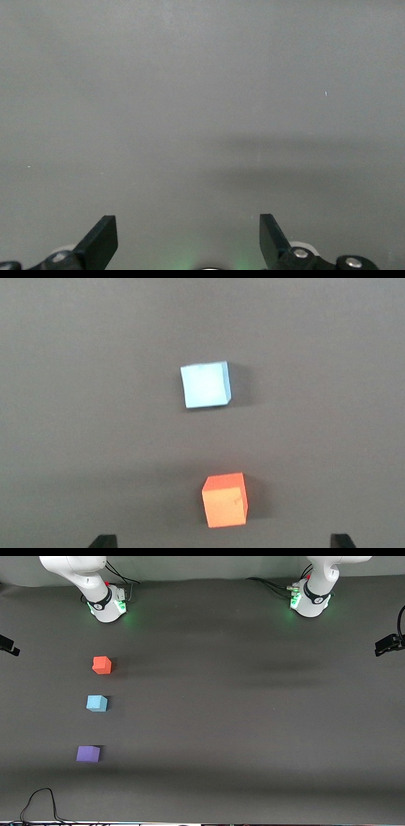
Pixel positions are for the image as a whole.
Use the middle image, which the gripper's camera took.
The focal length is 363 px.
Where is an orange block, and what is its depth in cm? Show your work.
Position in the image: (224, 500)
Endpoints: (221, 474), (228, 527)
Size in the image = sqrt((228 - 221)^2 + (527 - 474)^2) = 53 px
True size: about 8.6 cm
Depth = focal length * true size / size in the image = 363 * 8.6 / 53 = 58.9 cm
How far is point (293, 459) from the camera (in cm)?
59.5
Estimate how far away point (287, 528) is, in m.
0.622
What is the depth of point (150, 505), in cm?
63.2
